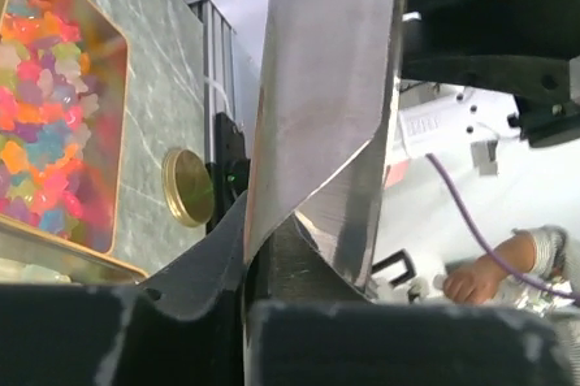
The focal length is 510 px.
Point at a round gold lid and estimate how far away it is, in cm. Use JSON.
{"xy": [186, 182], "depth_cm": 53.4}
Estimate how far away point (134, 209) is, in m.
0.45
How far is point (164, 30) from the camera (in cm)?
60.5
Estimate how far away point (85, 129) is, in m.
0.39
